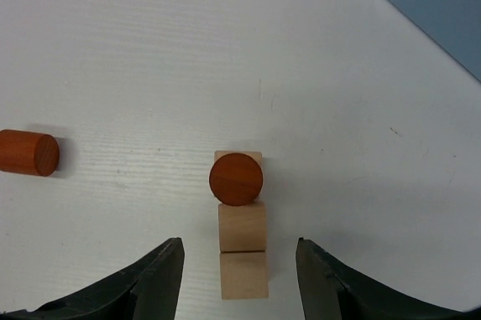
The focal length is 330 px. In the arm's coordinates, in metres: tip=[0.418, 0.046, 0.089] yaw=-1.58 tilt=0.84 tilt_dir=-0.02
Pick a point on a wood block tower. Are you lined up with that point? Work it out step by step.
Wood block tower: pixel (243, 227)
Going straight down, the gripper lands at: (239, 231)
Error right in the picture ≈ 0.002 m
Error up in the picture ≈ 0.003 m
Picture right, in the arm's axes = (cos(yaw), sin(yaw)) = (cos(-1.58), sin(-1.58)) = (-0.009, -1.000)
Picture up, in the arm's axes = (-sin(yaw), cos(yaw)) = (1.000, -0.009)
Move = error right × picture right + error up × picture up = 0.002 × (-0.009, -1.000) + 0.003 × (1.000, -0.009) = (0.003, -0.002) m
New position = tip + move = (0.418, 0.046) + (0.003, -0.002) = (0.421, 0.044) m
Length of the move = √(0.003² + (-0.002)²) = 0.004 m
Lined up (within 0.02 m)? 0.004 < 0.02, so yes
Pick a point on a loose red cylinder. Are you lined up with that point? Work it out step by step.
Loose red cylinder: pixel (25, 152)
Going straight down, the gripper lands at: (239, 231)
Error right in the picture ≈ -0.135 m
Error up in the picture ≈ 0.051 m
Picture right, in the arm's axes = (cos(yaw), sin(yaw)) = (cos(-1.58), sin(-1.58)) = (-0.009, -1.000)
Picture up, in the arm's axes = (-sin(yaw), cos(yaw)) = (1.000, -0.009)
Move = error right × picture right + error up × picture up = -0.135 × (-0.009, -1.000) + 0.051 × (1.000, -0.009) = (0.052, 0.135) m
New position = tip + move = (0.418, 0.046) + (0.052, 0.135) = (0.470, 0.181) m
Length of the move = √(0.052² + 0.135²) = 0.145 m
Lined up (within 0.02 m)? 0.145 ≥ 0.02, so no
